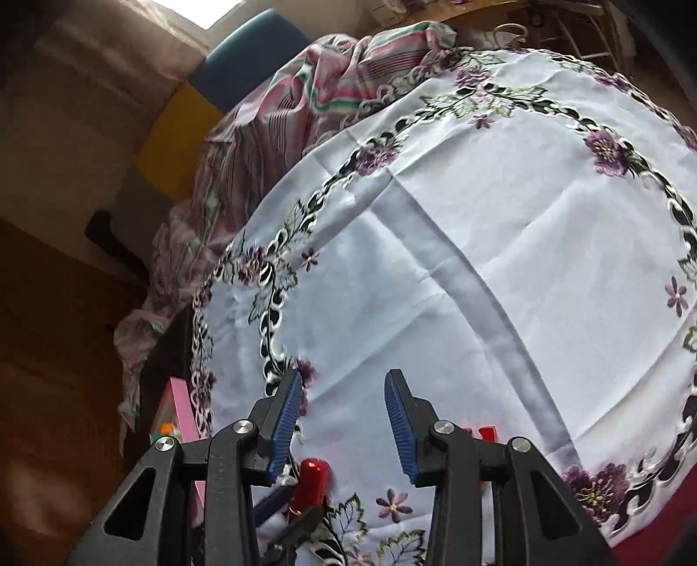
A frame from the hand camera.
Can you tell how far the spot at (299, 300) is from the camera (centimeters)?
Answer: 30 cm.
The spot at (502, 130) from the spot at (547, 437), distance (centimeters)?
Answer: 29 cm.
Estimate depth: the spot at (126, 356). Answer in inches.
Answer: 28 in.
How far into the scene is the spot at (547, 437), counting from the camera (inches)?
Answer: 4 in.
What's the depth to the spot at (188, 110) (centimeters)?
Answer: 61 cm.
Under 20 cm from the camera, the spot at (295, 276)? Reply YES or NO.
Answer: NO.
